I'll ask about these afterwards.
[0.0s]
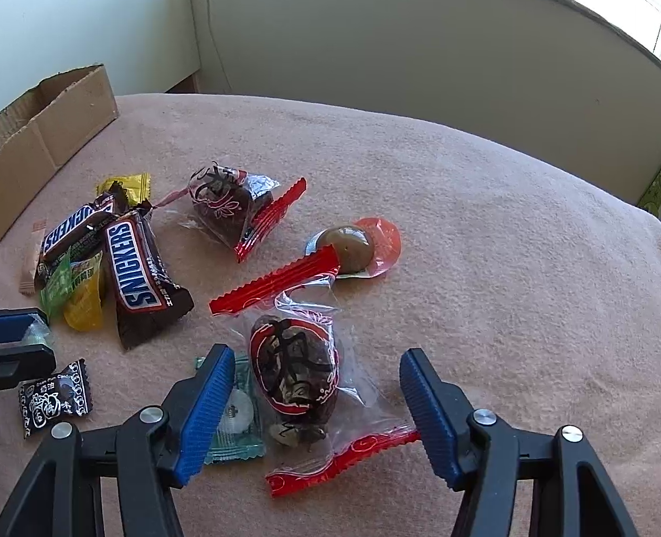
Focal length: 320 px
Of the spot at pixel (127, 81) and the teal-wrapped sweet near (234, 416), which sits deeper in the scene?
the spot at pixel (127, 81)
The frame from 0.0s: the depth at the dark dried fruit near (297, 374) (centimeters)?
Around 9.9 centimeters.
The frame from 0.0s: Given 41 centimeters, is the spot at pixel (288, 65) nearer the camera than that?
No.
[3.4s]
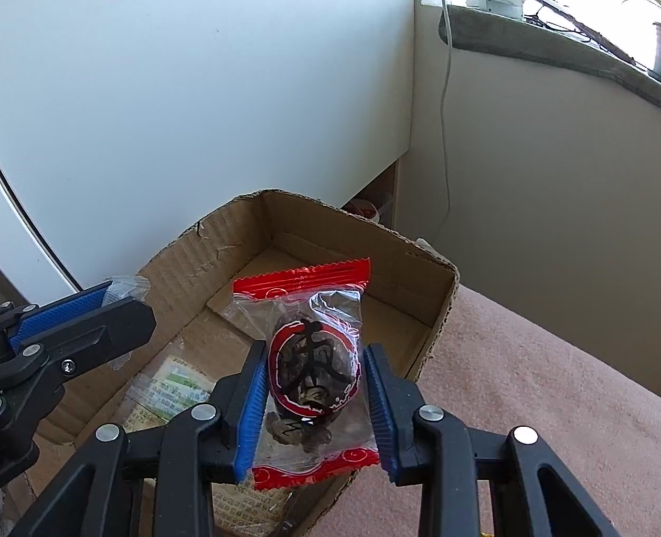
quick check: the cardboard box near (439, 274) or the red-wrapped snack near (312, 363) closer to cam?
I'd say the red-wrapped snack.
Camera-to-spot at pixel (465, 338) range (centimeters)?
I'd say 21.0 centimeters.
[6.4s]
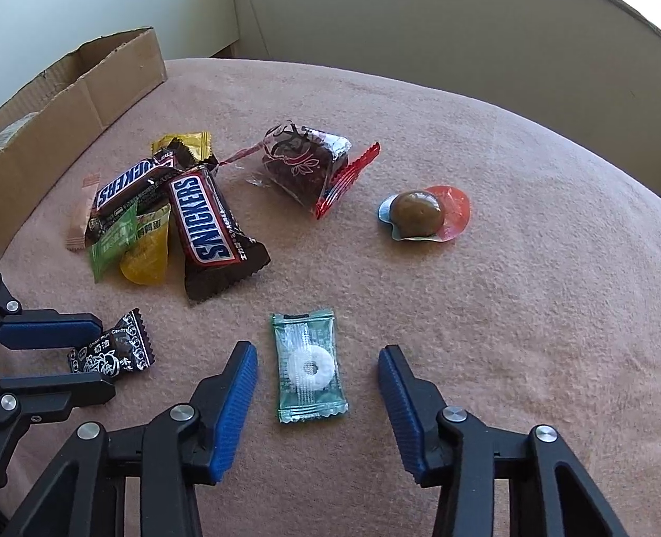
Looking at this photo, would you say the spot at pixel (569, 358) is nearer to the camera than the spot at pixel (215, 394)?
No.
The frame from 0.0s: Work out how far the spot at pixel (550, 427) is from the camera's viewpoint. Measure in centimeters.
Depth: 10.8 centimeters.
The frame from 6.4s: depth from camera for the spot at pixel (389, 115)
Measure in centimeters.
That's 21.3 centimeters.
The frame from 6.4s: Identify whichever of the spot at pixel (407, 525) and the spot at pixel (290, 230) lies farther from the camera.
The spot at pixel (290, 230) sits farther back.
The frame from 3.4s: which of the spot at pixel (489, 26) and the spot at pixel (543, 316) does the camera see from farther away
The spot at pixel (543, 316) is deeper.
